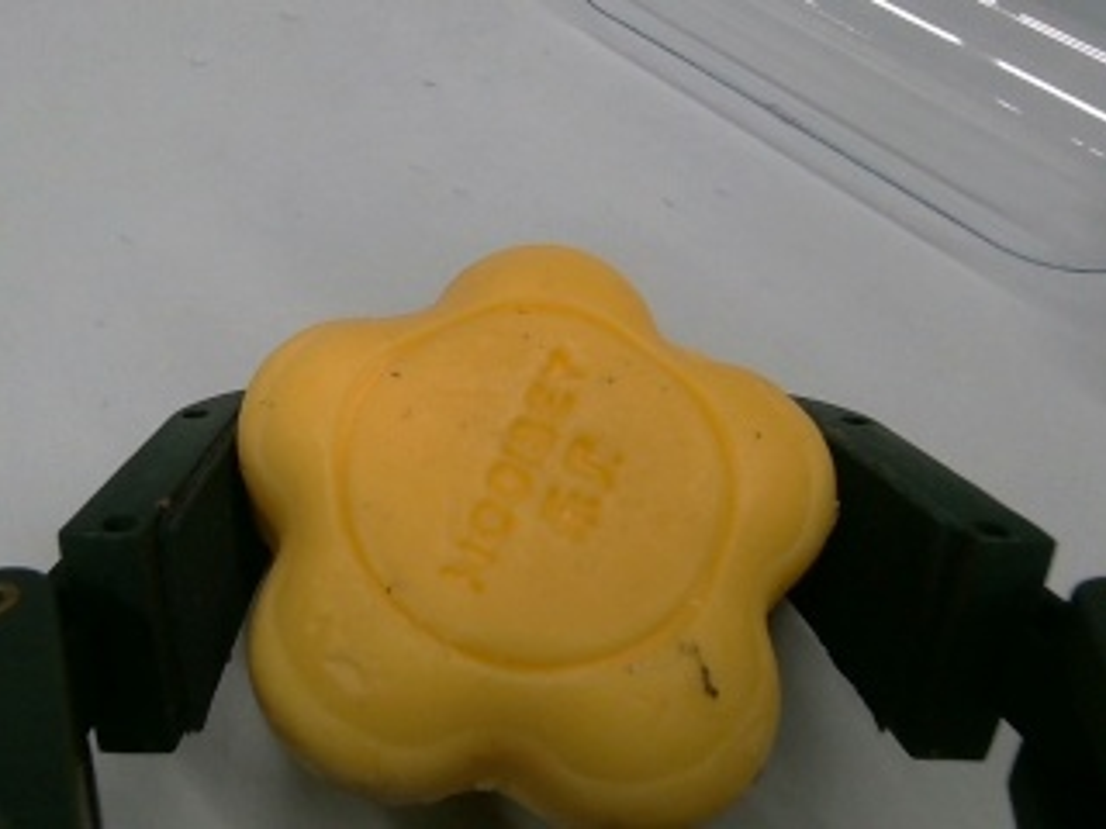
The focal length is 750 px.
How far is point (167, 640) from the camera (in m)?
0.07
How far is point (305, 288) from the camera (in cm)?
12.5
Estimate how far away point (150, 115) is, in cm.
14.4
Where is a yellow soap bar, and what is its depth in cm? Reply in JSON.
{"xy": [544, 488], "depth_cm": 7.1}
